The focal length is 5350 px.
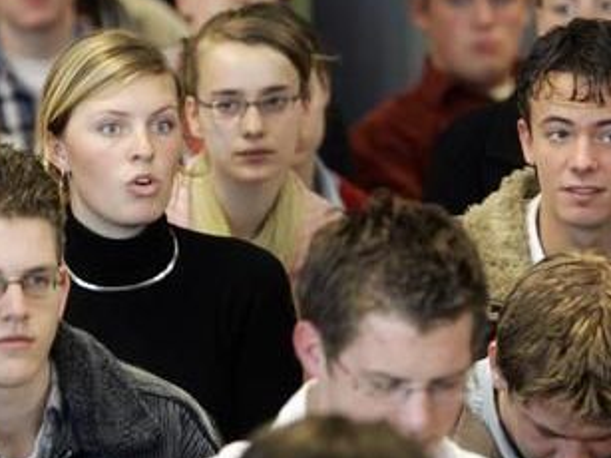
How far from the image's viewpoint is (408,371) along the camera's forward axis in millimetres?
7201

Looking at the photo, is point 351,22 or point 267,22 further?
point 351,22

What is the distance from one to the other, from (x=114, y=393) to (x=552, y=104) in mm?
1570

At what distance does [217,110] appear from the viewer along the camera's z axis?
10.6 metres

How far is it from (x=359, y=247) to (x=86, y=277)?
2.28m

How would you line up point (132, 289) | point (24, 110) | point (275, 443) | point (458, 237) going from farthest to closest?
point (24, 110) → point (132, 289) → point (458, 237) → point (275, 443)

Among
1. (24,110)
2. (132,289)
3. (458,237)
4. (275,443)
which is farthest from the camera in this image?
(24,110)

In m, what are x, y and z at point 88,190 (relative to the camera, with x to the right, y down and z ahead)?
(-0.39, -0.07, 9.70)

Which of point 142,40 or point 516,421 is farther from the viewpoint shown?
point 142,40

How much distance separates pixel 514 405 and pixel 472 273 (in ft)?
3.60

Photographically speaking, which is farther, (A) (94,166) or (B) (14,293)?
(A) (94,166)

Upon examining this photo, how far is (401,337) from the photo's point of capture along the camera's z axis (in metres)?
7.23

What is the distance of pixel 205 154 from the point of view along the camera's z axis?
1089 cm

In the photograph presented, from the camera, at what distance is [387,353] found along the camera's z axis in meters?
7.23

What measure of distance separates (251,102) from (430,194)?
1166 mm

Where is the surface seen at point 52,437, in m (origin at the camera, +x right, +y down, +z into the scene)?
(-0.40, 0.33, 8.51)

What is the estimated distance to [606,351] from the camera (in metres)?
8.33

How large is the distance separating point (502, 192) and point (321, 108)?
162 centimetres

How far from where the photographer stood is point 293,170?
36.6 feet

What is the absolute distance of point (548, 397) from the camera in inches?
327

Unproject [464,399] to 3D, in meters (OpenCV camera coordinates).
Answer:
(0.26, 0.28, 8.68)

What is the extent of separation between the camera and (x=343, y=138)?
13141 millimetres

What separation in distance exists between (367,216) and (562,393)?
89cm
